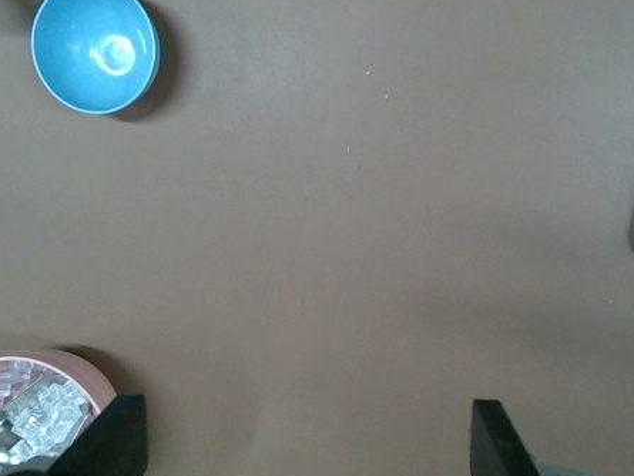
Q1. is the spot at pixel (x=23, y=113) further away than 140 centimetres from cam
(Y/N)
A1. N

